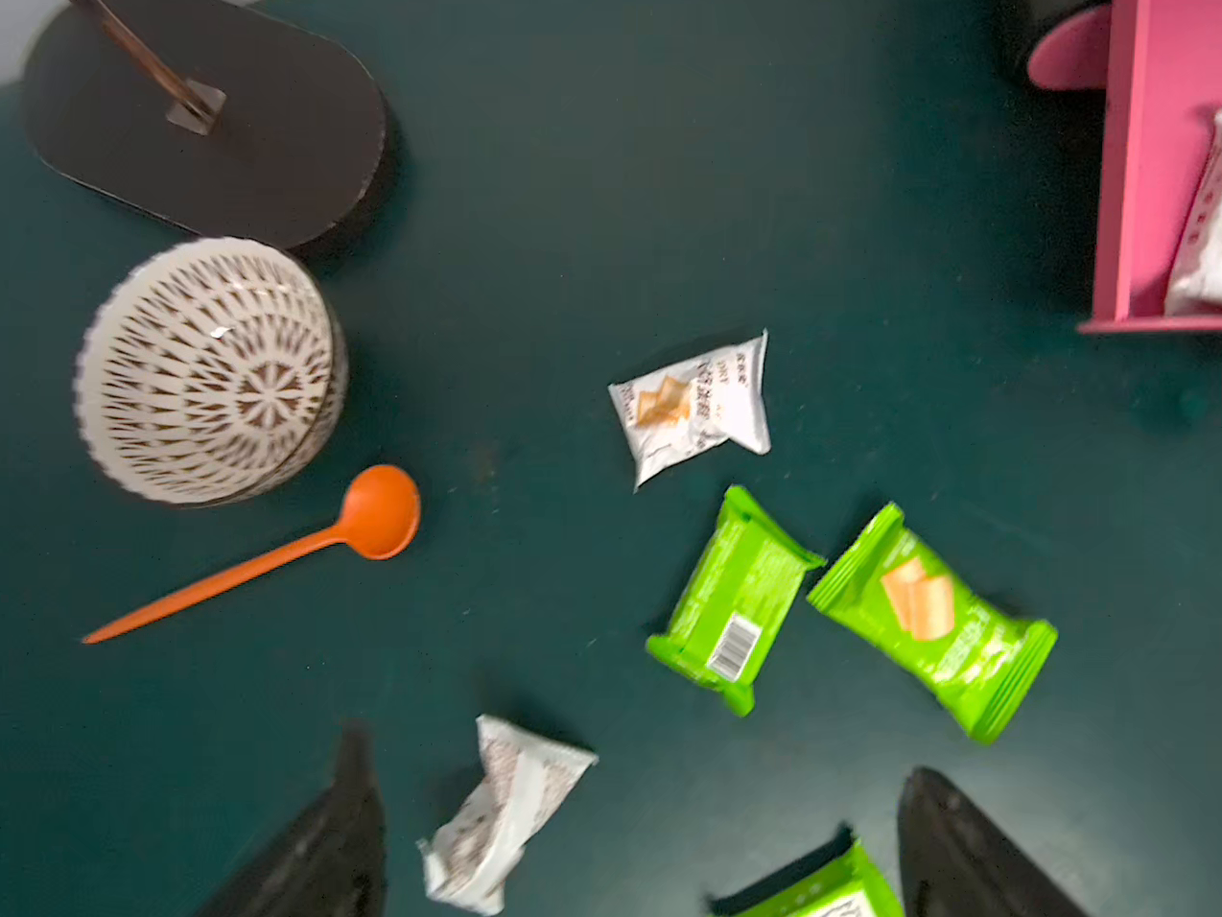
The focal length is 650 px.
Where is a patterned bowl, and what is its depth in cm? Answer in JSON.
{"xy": [209, 367], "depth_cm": 30.2}
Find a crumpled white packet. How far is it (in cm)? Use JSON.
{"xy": [502, 818], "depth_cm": 25.4}
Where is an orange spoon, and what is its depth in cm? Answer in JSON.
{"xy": [291, 554], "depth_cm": 30.5}
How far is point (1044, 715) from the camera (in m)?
0.281
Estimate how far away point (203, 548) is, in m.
0.318
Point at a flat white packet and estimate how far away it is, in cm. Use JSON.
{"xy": [693, 406], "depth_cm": 29.8}
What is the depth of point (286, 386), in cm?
30.7
